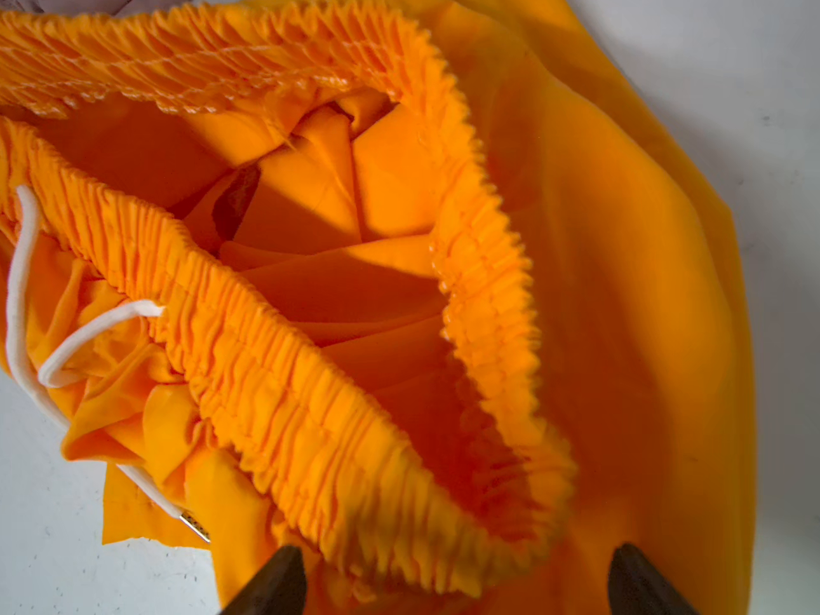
If this photo were rotated 360 degrees, which side would the white drawstring at column 50, row 378 be on, right or left?

Left.

To move the white drawstring at column 50, row 378 off the picture by the shortest route, should it be slid right or left?

Left.

